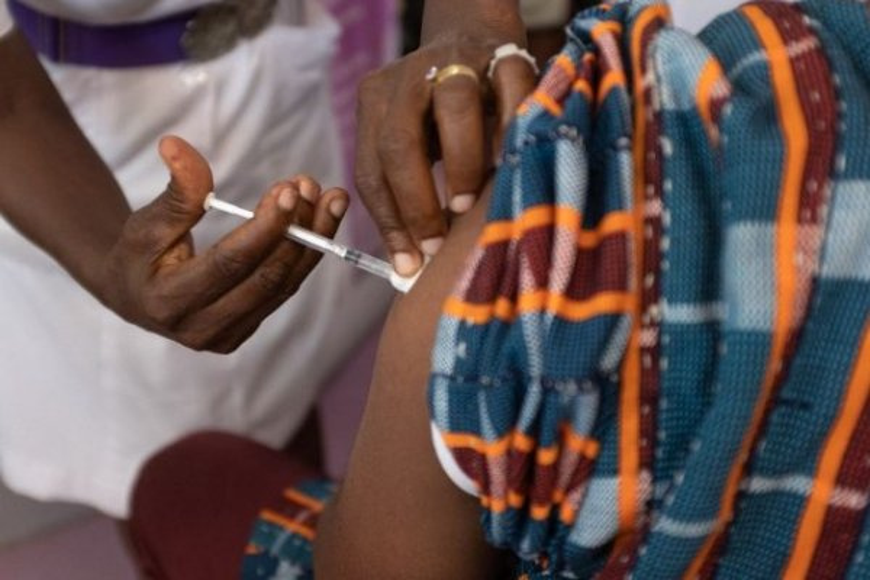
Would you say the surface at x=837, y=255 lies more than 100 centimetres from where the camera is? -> no
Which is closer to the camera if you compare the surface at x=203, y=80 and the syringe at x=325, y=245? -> the syringe at x=325, y=245
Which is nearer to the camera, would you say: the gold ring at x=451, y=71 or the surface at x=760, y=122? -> the surface at x=760, y=122
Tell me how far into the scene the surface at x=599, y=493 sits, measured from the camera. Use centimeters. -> approx. 61.8 centimetres
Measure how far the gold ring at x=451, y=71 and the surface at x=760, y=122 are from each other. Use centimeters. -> approx. 17.3 centimetres
